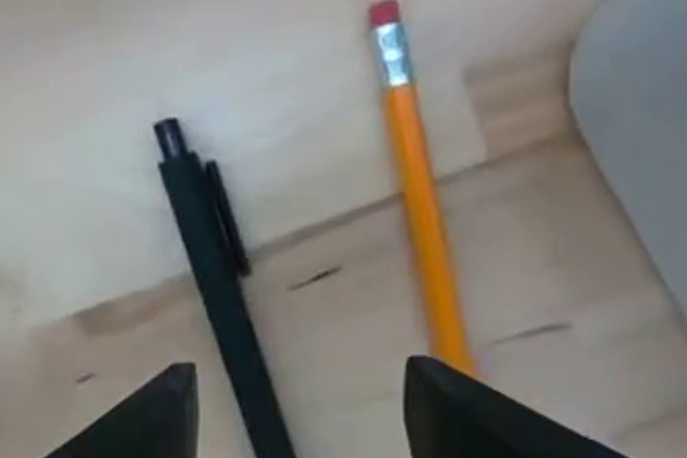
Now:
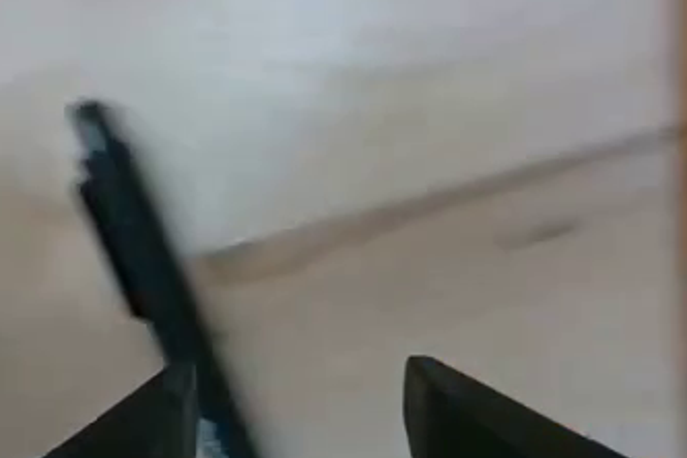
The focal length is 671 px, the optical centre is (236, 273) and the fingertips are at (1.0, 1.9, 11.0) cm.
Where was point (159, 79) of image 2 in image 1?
[34, 187]
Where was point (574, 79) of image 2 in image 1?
[325, 168]
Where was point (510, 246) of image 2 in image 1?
[301, 284]
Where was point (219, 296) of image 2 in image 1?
[86, 346]
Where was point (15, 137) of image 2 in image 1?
out of view
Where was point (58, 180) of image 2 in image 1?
out of view
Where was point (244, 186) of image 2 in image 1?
[101, 261]
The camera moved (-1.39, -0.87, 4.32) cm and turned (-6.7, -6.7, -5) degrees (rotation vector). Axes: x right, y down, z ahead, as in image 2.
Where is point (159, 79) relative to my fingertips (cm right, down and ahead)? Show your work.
Same point in image 1: (34, 187)
Lens distortion: small
Corrected for the turn = (34, 187) rotated by (6.7, 6.7, 5) degrees = (125, 95)
Disparity in x = 125 - 159 = -34 px
Pixels from centre = 125 - 236 = -111 px
Depth = (focal length × move right - pixels from centre × move ahead) / disparity = (671 × (-1.39) - (-111) × 4.32) / (-34) = (-932.69 - (-479.52)) / (-34) = -453.17 / (-34) = 13.3 cm
Right of the camera = (x - centre x) × depth / focal length = (159 - 236) × 13.3 / 671 = -1.5 cm
Down from the camera = (y - centre y) × depth / focal length = (79 - 273) × 13.3 / 671 = -3.8 cm
Offset = (right, down, depth) - fingertips = (-1.5, -3.8, 13.3) - (1.0, 1.9, 11.0) = (-2.5, -5.7, 2.3) cm
Between the fingers? no
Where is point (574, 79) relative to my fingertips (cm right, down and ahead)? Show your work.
Same point in image 1: (325, 168)
Lens distortion: small
Corrected for the turn = (325, 168) rotated by (6.7, 6.7, 5) degrees = (423, 94)
Disparity in x = 423 - 574 = -151 px
Pixels from centre = 423 - 236 = 187 px
Depth = (focal length × move right - pixels from centre × move ahead) / disparity = (671 × (-1.39) - 187 × 4.32) / (-151) = (-932.69 - 807.84) / (-151) = -1740.53 / (-151) = 11.5 cm
Right of the camera = (x - centre x) × depth / focal length = (574 - 236) × 11.5 / 671 = 5.8 cm
Down from the camera = (y - centre y) × depth / focal length = (79 - 273) × 11.5 / 671 = -3.3 cm
Offset = (right, down, depth) - fingertips = (5.8, -3.3, 11.5) - (1.0, 1.9, 11.0) = (4.8, -5.2, 0.5) cm
Between the fingers? no
